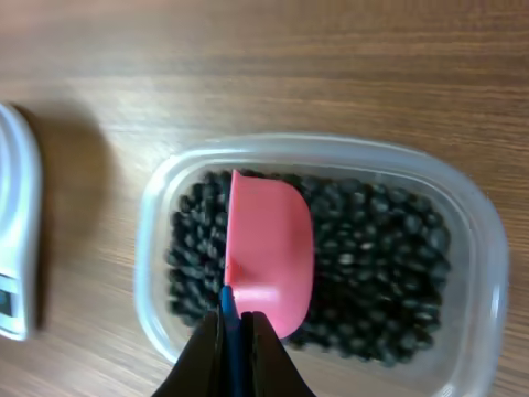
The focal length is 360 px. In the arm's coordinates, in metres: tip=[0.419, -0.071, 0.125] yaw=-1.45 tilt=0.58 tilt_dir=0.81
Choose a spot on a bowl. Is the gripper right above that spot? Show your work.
Bowl: pixel (450, 369)
Where the gripper would land: (311, 265)
Error right in the image ≈ 0.062 m
Error up in the image ≈ -0.033 m
Image right, in the arm's axes = (cos(yaw), sin(yaw)) = (cos(-1.45), sin(-1.45)) = (0.121, -0.993)
Image up, in the arm's axes = (-sin(yaw), cos(yaw)) = (0.993, 0.121)
Move = error right · image right + error up · image up = 0.062 · (0.121, -0.993) + (-0.033) · (0.993, 0.121) = (-0.025, -0.066) m
Target = tip + move = (0.419, -0.071) + (-0.025, -0.066) = (0.394, -0.137) m
Distance to move = √((-0.025)² + (-0.066)²) = 0.071 m
Lined up (within 0.02 m)? 0.071 ≥ 0.02, so no
